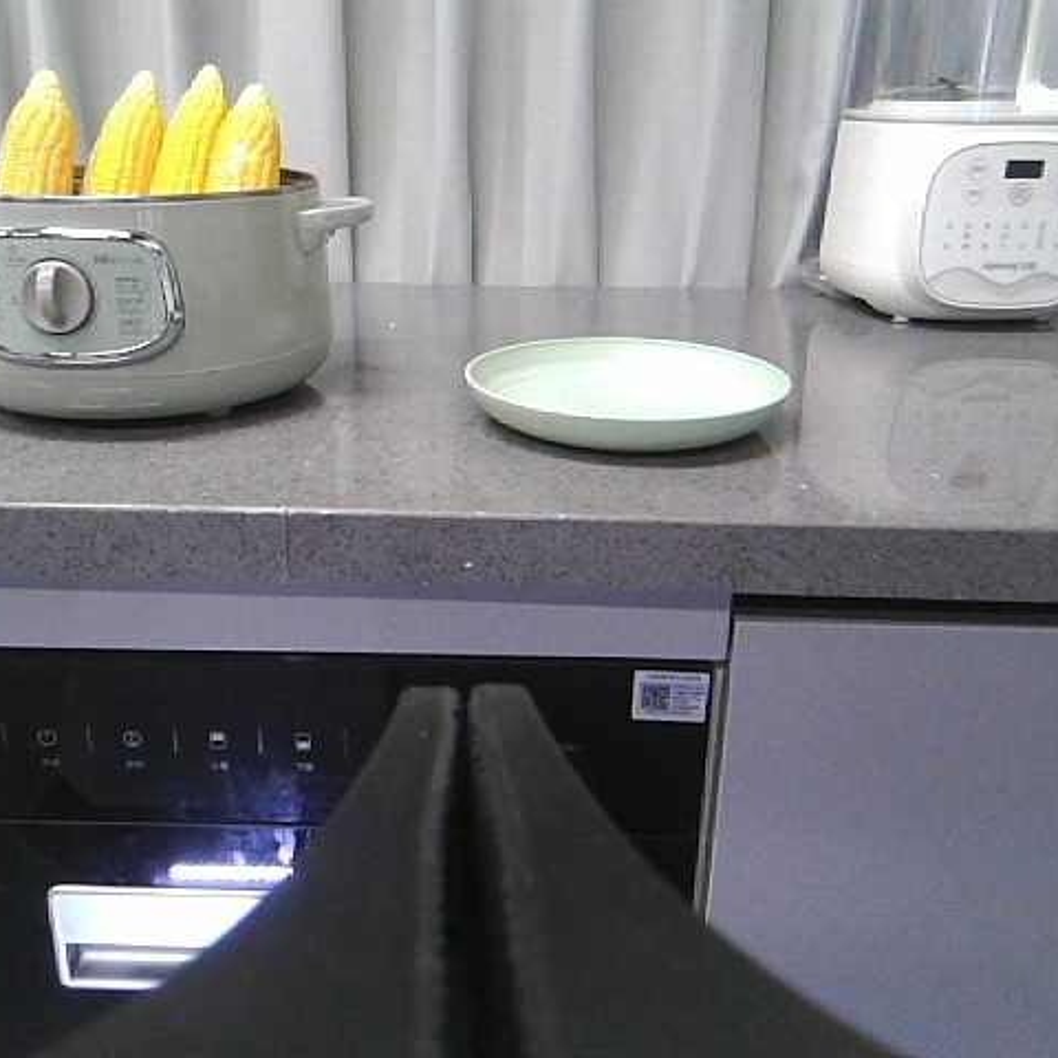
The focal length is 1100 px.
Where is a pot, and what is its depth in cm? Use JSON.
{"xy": [122, 307], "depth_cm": 60.3}
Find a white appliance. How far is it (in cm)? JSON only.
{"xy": [968, 175], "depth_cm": 87.6}
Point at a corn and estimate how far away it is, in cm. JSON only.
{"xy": [38, 137], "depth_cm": 71.9}
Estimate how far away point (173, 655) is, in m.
0.590
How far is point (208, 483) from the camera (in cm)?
57.7
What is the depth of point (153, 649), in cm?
58.8
